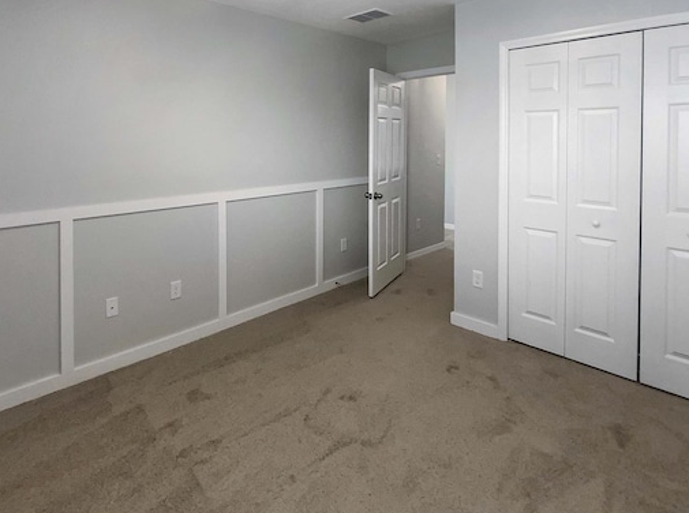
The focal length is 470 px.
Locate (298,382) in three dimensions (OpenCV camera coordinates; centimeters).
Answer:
(-26, 70, 265)

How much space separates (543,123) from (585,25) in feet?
1.83

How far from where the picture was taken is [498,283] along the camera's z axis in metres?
3.22

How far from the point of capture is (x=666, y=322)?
2.60 metres

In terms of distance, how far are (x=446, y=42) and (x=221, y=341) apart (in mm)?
3088

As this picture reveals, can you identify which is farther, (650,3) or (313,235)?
(313,235)

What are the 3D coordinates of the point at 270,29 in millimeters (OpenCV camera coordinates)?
(-550, -1690, 3387)

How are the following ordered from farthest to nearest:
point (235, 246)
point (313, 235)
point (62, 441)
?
point (313, 235), point (235, 246), point (62, 441)

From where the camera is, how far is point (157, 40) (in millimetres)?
2716

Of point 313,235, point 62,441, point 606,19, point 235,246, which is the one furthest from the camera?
point 313,235

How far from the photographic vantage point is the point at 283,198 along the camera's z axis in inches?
145

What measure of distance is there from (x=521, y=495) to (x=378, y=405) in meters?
0.78

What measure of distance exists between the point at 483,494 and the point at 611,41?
238 centimetres

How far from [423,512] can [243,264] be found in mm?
2183

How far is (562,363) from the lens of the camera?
294 cm

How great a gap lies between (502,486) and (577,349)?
1.37 m

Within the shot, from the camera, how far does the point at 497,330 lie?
10.7ft

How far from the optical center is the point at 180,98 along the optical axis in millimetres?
2884

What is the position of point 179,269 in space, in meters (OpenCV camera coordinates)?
(-1.09, 0.08, 3.03)

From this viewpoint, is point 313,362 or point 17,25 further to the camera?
point 313,362

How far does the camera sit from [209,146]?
3097 mm

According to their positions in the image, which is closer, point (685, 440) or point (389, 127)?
point (685, 440)

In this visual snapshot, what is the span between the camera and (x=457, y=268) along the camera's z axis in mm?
3430
